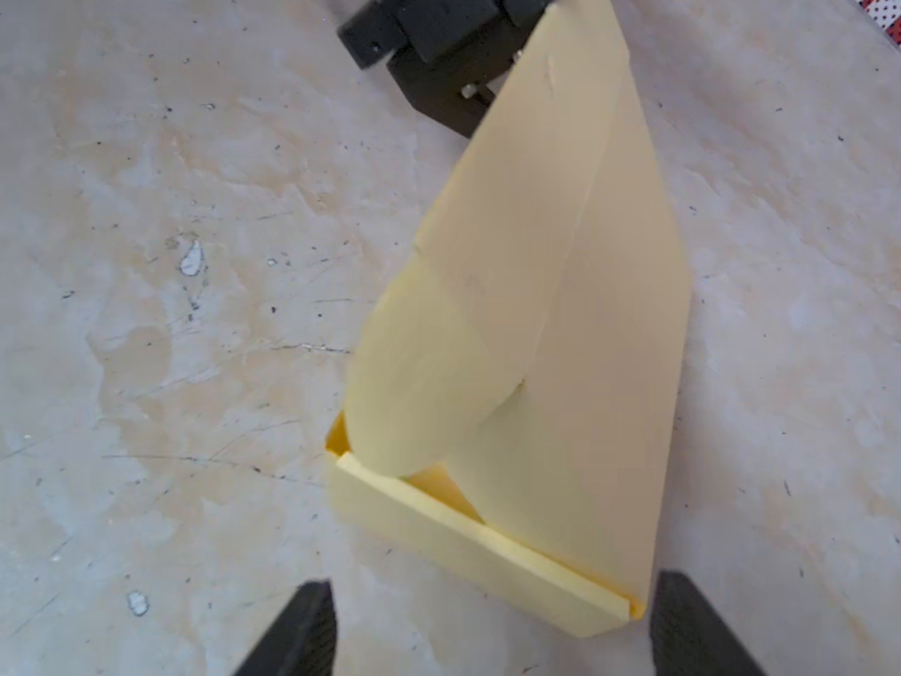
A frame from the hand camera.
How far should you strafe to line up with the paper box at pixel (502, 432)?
5 mm right
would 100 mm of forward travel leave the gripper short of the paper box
no
